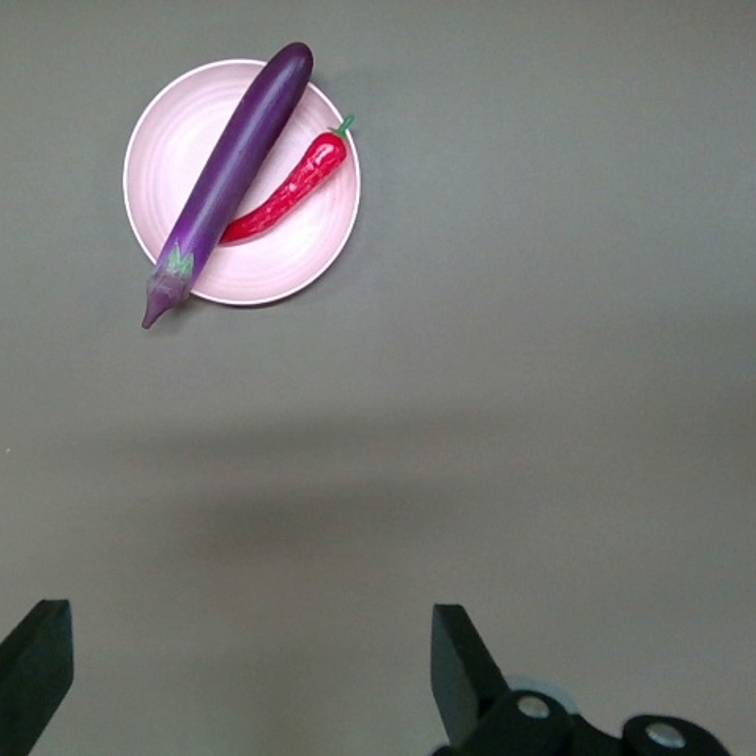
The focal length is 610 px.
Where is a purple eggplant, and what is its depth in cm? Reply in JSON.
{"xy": [262, 114], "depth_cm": 47.0}
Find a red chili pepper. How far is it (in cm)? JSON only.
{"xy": [328, 150], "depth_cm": 49.0}
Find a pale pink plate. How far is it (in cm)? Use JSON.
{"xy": [178, 129], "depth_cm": 51.4}
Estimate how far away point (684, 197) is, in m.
0.52
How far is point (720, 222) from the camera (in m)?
0.53
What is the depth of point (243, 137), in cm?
47.2
